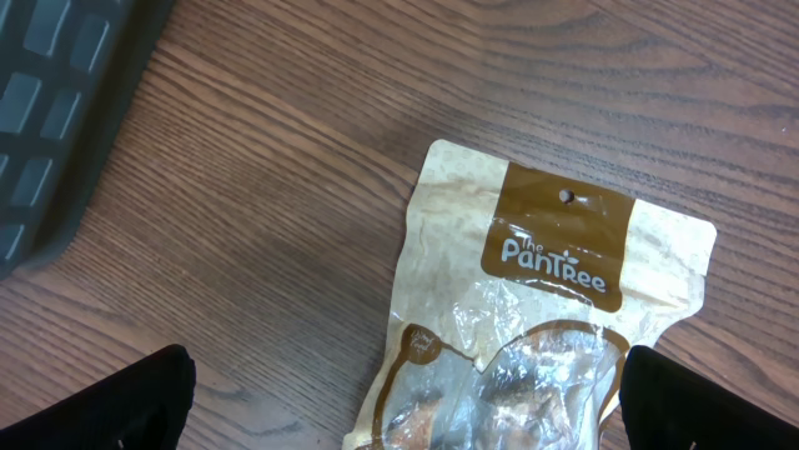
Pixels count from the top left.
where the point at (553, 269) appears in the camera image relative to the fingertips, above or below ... above
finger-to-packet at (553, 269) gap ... 12.7 centimetres
